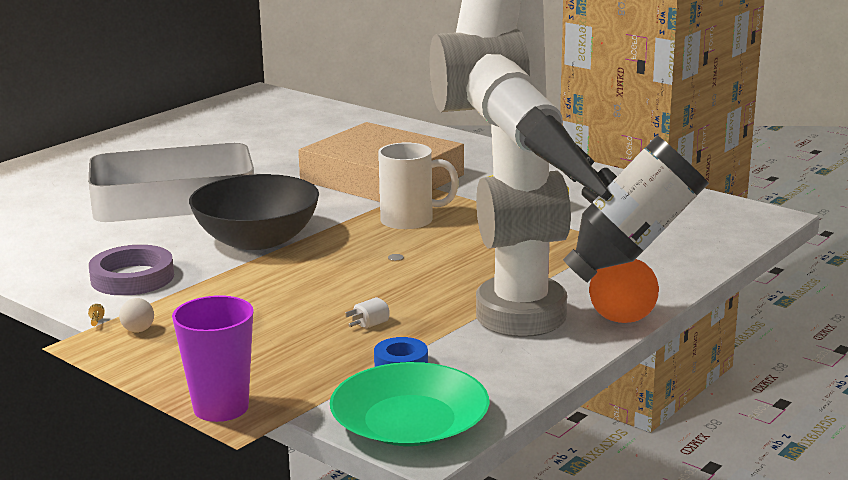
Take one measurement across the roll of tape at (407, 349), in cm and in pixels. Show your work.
Physical size ≈ 5.8 cm
Edge pixels: (374, 352), (427, 348)
Size in the image = √((427 - 374)² + (352 - 348)²) = 53 px
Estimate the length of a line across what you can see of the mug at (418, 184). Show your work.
Physical size ≈ 11.8 cm
Edge pixels: (417, 143), (420, 226)
Size in the image = √((420 - 417)² + (226 - 143)²) = 83 px
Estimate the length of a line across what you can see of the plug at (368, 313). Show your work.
Physical size ≈ 4.4 cm
Edge pixels: (352, 319), (387, 307)
Size in the image = √((387 - 352)² + (319 - 307)²) = 37 px
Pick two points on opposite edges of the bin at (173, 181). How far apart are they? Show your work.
Physical size ≈ 22.7 cm
Edge pixels: (89, 189), (252, 174)
Size in the image = √((252 - 89)² + (189 - 174)²) = 164 px
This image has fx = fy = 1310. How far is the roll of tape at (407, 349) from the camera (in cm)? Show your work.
Depth = focal length · physical size / size in the image = 1310 · 5.8 / 53 = 143.4 cm
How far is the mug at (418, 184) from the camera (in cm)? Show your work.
Depth = focal length · physical size / size in the image = 1310 · 11.8 / 83 = 186.2 cm
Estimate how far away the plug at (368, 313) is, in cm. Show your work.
Depth = focal length · physical size / size in the image = 1310 · 4.4 / 37 = 155.8 cm
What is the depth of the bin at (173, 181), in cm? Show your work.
Depth = focal length · physical size / size in the image = 1310 · 22.7 / 164 = 181.3 cm
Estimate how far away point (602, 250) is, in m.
1.138
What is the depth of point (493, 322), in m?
1.501
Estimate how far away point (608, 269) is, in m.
1.502
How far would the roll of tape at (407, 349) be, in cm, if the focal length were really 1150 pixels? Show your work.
Depth = focal length · physical size / size in the image = 1150 · 5.8 / 53 = 125.8 cm
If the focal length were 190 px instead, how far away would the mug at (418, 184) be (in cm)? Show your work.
Depth = focal length · physical size / size in the image = 190 · 11.8 / 83 = 27.0 cm
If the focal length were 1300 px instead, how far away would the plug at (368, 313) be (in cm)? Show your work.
Depth = focal length · physical size / size in the image = 1300 · 4.4 / 37 = 154.6 cm
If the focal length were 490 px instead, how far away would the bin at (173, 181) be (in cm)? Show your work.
Depth = focal length · physical size / size in the image = 490 · 22.7 / 164 = 67.8 cm
